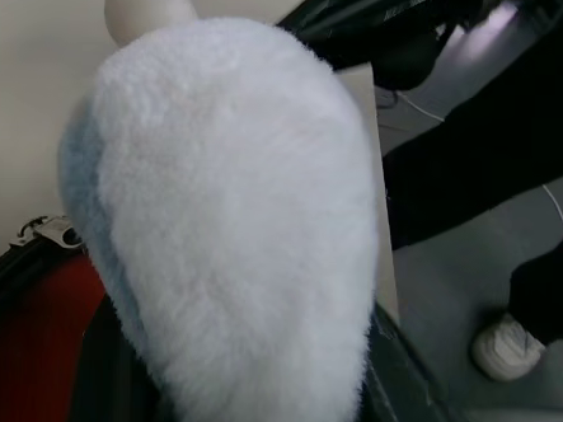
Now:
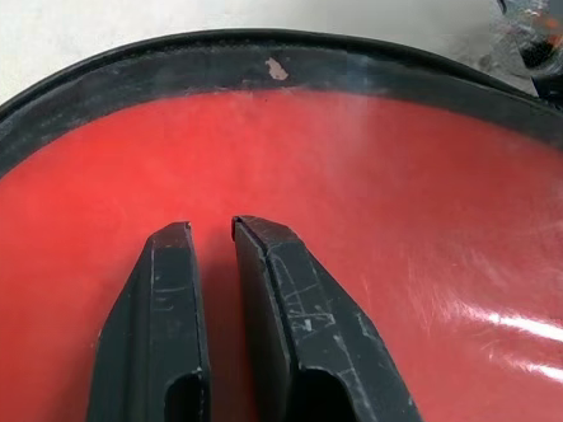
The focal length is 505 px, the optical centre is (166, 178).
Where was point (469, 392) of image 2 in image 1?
out of view
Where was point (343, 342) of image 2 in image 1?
on the gripper
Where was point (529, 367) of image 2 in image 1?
out of view
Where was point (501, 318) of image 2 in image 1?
out of view
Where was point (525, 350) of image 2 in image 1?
out of view
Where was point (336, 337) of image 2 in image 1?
on the gripper
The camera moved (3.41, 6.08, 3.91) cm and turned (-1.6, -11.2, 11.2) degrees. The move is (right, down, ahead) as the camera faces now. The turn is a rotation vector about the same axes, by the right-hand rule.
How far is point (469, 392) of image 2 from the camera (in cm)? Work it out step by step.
Match in image 1: out of view, so can't triangulate
Estimated depth ~ 9.1 cm
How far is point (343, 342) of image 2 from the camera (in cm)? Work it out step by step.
Match in image 1: it moves with the camera, so can't triangulate
Estimated depth ~ 6.4 cm
